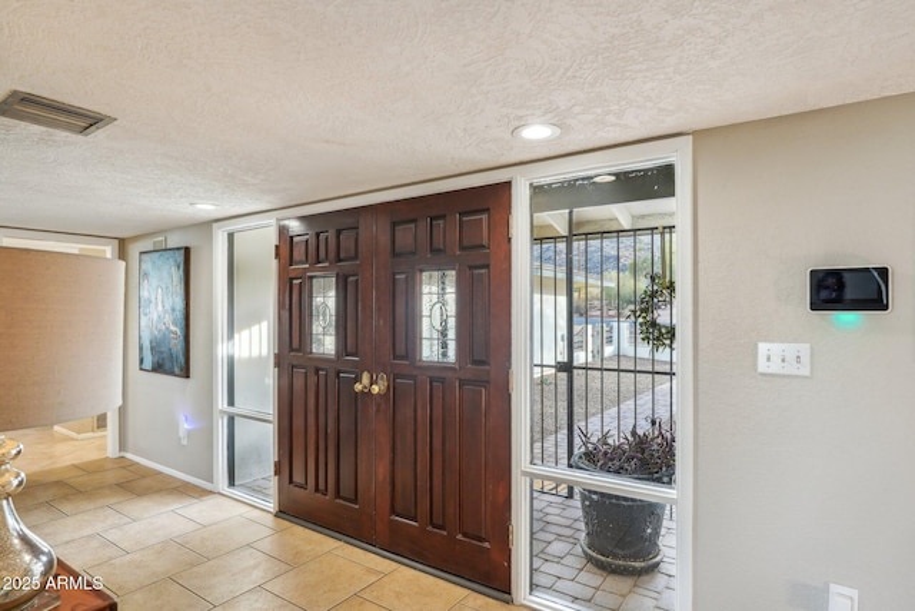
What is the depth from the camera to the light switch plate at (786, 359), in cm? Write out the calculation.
Edges: (756, 359), (810, 360)
Real size parallel to the image plane ≈ 19.8 cm
Apparent size = √((810 − 756)² + (360 − 359)²) = 54 px
Focal length ≈ 500 px
Distance from the camera = focal length × real size / apparent size = 500 × 19.8 / 54 = 183.3 cm
